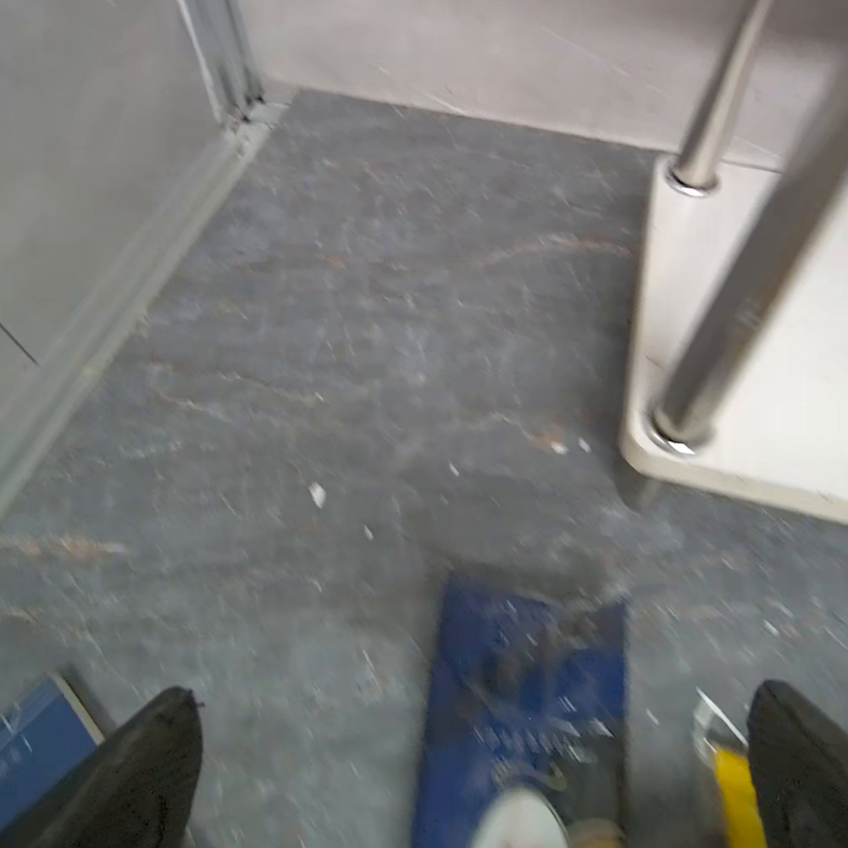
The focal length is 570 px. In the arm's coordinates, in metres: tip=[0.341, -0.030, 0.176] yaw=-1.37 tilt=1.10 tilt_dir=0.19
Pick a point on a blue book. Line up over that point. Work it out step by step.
Blue book: pixel (45, 734)
Where the gripper would land: (460, 792)
Error right in the picture ≈ -0.163 m
Error up in the picture ≈ 0.020 m
Picture right, in the arm's axes = (cos(yaw), sin(yaw)) = (cos(-1.37), sin(-1.37)) = (0.199, -0.980)
Picture up, in the arm's axes = (-sin(yaw), cos(yaw)) = (0.980, 0.199)
Move = error right × picture right + error up × picture up = -0.163 × (0.199, -0.980) + 0.020 × (0.980, 0.199) = (-0.013, 0.164) m
New position = tip + move = (0.341, -0.030) + (-0.013, 0.164) = (0.328, 0.134) m
Length of the move = √((-0.013)² + 0.164²) = 0.165 m
Lined up to begin with (within 0.02 m)? 0.165 ≥ 0.02, so no
